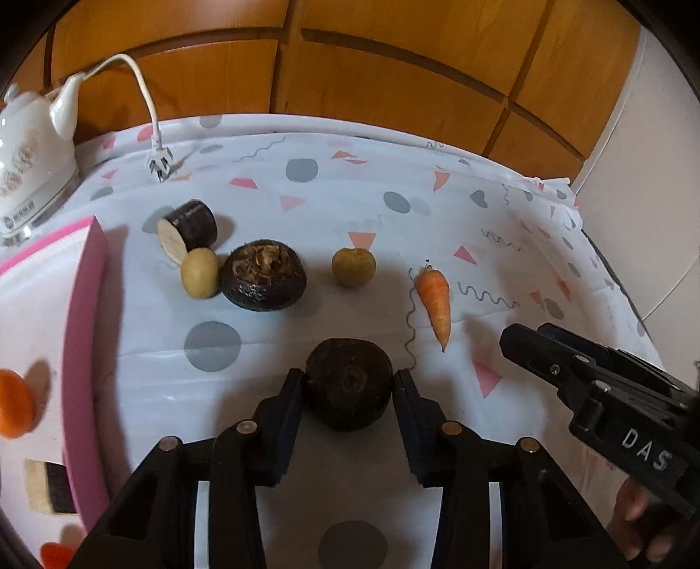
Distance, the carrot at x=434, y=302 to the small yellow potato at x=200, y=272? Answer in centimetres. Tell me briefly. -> Approximately 14.5 cm.
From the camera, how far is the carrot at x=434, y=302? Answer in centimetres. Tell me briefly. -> Depth: 17.4 cm.
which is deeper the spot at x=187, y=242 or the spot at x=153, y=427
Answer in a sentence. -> The spot at x=187, y=242 is deeper.
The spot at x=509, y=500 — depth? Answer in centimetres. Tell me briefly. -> Approximately 5.1 cm.
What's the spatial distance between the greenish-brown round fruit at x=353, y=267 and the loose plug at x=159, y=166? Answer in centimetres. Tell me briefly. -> Best guess: 23.7 cm.
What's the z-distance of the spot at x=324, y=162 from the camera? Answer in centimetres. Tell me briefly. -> Close to 23.7 cm.
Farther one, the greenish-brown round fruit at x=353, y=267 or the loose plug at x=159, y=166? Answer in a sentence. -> It's the loose plug.
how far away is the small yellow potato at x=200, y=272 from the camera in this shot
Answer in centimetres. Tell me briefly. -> 12.8 cm from the camera.
